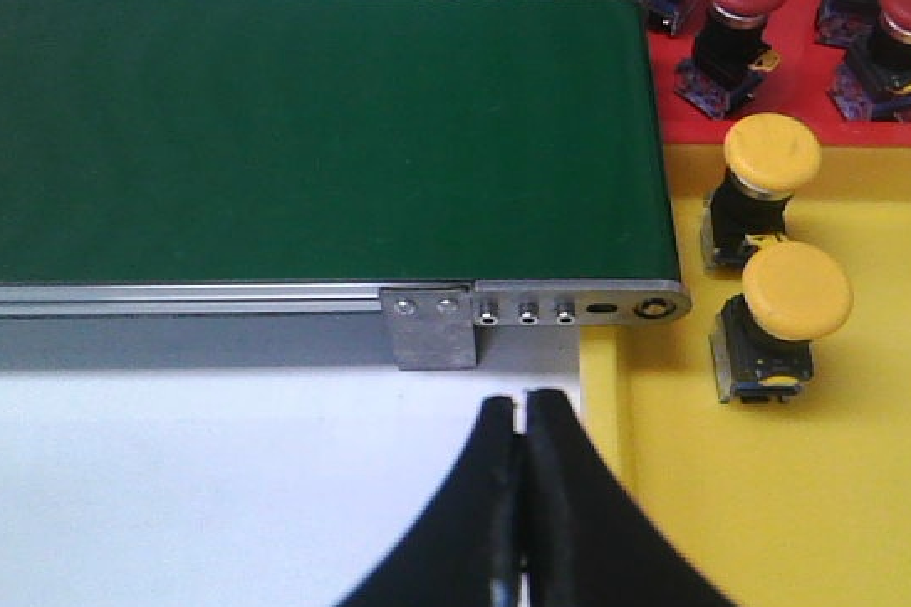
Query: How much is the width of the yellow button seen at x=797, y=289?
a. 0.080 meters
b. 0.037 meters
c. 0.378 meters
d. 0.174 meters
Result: b.
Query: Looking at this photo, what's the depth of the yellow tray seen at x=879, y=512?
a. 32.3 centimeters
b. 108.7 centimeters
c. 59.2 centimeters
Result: a.
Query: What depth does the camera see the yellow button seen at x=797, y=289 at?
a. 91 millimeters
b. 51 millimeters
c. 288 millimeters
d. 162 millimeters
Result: c.
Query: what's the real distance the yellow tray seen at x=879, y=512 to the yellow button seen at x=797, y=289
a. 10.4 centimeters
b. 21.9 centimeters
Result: a.
